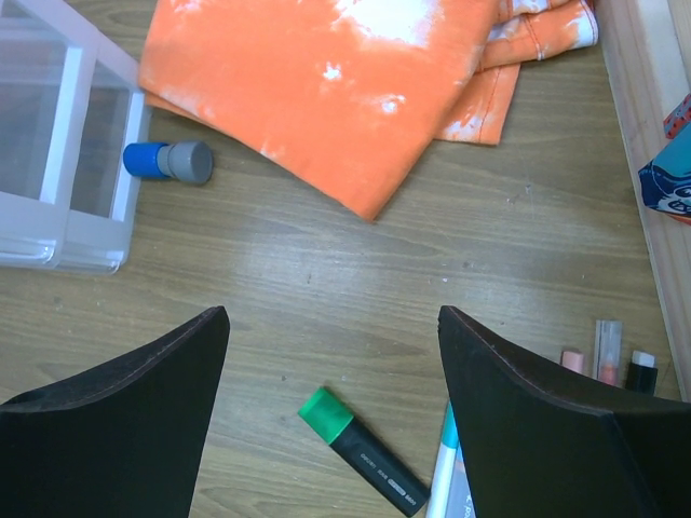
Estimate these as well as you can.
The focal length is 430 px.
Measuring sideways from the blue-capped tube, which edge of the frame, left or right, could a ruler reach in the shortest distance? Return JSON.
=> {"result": "left"}
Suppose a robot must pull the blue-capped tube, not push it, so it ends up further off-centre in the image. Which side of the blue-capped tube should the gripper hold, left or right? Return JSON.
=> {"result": "left"}
